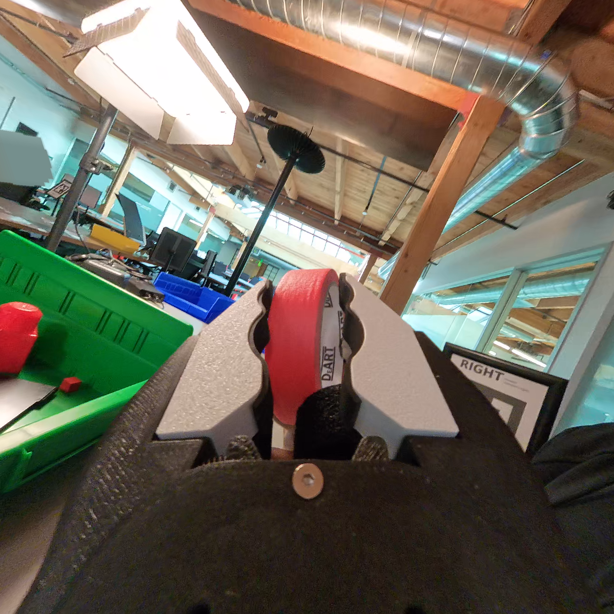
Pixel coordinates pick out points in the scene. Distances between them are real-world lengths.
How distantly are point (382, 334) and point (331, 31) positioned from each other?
228.5 cm

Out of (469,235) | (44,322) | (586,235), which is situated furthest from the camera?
(469,235)

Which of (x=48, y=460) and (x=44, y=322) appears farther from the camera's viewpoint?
(x=44, y=322)

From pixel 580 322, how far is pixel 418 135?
1.890 m

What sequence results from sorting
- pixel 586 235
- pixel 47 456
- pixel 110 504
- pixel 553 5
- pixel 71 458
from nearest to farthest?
pixel 110 504 < pixel 47 456 < pixel 71 458 < pixel 553 5 < pixel 586 235

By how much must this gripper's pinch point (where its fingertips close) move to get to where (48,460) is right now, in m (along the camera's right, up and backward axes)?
(-0.149, -0.105, 0.004)

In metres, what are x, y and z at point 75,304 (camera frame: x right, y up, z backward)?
(-0.247, 0.003, -0.275)

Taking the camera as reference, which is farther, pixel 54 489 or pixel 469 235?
pixel 469 235

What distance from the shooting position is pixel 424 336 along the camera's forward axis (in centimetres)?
9.1

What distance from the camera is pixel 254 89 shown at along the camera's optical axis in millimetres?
2361

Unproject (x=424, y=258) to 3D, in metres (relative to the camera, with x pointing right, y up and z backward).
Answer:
(0.809, 0.334, -1.778)

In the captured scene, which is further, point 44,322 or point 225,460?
point 44,322

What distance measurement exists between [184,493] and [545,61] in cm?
224.4

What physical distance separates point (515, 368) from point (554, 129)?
1.841 metres

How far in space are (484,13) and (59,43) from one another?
22.005 feet

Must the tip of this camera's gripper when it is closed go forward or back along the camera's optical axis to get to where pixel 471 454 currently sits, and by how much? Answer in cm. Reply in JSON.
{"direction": "back", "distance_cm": 9.5}

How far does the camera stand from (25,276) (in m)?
0.280

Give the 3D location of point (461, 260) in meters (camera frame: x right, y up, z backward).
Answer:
(2.504, 0.759, -4.172)

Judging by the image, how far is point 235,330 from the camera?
0.095m

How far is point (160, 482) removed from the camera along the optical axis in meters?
0.054

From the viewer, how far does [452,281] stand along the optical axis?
4120 mm

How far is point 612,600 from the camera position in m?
0.176

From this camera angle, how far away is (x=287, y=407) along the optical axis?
123mm

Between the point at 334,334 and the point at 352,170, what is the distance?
15.430 feet

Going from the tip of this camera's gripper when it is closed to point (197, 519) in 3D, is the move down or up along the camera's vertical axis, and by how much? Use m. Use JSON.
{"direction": "down", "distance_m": 0.054}

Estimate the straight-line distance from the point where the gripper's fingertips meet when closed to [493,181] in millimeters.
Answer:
2706

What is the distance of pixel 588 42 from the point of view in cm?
166.6
